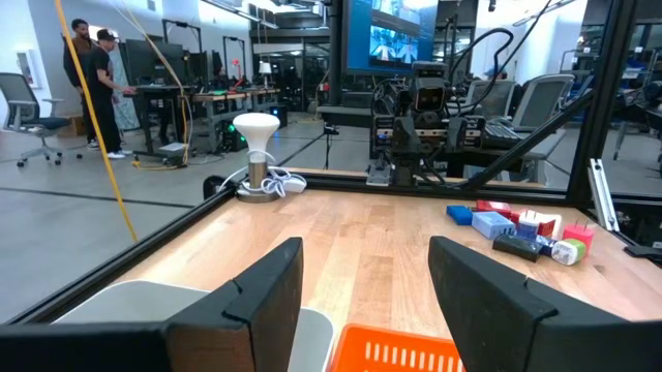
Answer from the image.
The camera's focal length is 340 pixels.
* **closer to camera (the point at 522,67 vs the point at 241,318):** The point at 241,318.
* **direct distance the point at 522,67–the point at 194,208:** 16.7 feet.
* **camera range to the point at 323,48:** 16.6 feet.
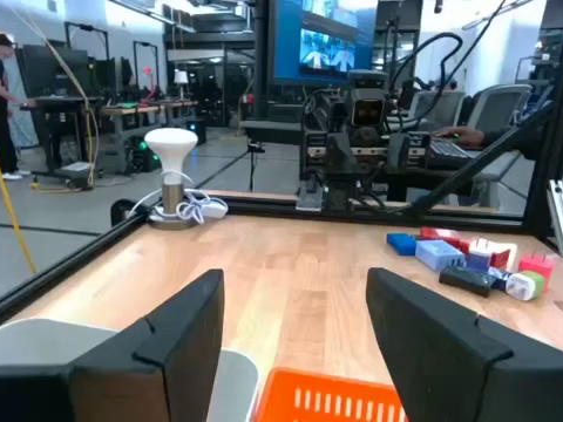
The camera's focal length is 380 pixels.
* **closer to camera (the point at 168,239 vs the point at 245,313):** The point at 245,313.
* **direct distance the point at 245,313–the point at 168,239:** 0.9 feet.
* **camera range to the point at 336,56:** 4.3 feet.
